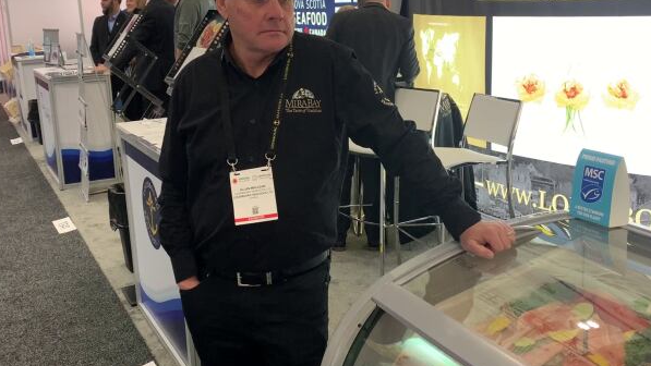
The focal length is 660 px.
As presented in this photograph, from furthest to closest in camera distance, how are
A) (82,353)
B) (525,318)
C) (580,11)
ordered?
1. (580,11)
2. (82,353)
3. (525,318)

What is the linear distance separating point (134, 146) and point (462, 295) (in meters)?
1.87

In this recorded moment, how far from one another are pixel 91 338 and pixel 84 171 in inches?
98.4

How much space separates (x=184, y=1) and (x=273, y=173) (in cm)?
344

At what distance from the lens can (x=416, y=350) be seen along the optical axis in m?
1.24

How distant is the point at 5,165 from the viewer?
265 inches

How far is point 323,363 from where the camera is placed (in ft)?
4.26

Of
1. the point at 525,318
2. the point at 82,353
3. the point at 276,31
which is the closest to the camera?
the point at 525,318

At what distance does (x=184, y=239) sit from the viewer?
1.61 meters

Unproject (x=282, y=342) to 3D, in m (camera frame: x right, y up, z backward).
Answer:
(-0.10, -0.38, -1.57)

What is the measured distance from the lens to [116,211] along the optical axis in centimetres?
353

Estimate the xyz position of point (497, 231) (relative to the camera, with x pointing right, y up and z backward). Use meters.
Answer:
(0.35, -0.10, -1.36)

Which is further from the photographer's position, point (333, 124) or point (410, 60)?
point (410, 60)

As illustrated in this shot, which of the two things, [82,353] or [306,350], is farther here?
[82,353]

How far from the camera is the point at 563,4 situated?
3.75 metres

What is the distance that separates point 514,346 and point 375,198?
3192mm

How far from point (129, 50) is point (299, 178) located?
280cm

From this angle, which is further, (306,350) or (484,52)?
(484,52)

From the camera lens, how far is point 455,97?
4648 mm

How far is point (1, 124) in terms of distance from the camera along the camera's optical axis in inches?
354

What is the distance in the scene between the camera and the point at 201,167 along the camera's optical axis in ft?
4.98

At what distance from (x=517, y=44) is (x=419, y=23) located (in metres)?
0.95

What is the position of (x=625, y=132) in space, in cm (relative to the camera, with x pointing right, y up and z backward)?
(160, 27, -358)
